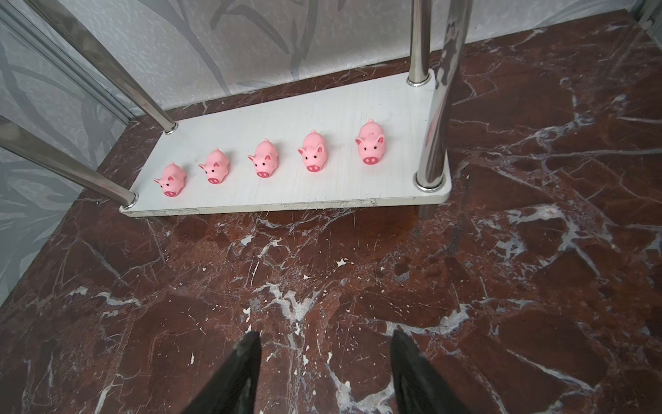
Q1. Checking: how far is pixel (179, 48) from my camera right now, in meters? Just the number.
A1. 0.558

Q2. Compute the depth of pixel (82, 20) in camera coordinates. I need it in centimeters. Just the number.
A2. 53.4

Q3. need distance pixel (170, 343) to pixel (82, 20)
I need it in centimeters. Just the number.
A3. 70.2

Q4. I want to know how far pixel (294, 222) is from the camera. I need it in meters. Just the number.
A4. 0.354

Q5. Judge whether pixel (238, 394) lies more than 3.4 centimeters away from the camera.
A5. Yes

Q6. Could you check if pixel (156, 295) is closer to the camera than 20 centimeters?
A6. No

